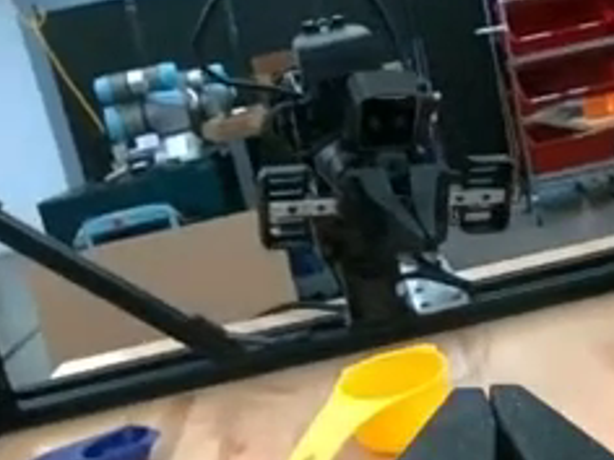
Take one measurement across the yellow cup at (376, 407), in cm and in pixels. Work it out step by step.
Real size ≈ 9.3 cm
Opposite edges: (309, 426), (450, 387)
Size in the image = sqrt((450 - 309)^2 + (426 - 387)^2) = 146 px
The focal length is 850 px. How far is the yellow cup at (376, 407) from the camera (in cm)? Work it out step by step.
Distance from the camera = focal length * real size / size in the image = 850 * 9.3 / 146 = 54.1 cm
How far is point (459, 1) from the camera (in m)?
4.208
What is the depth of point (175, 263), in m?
2.108
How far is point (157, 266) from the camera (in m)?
2.104
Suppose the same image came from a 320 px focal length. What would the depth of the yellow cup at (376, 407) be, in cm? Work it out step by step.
Distance from the camera = focal length * real size / size in the image = 320 * 9.3 / 146 = 20.4 cm
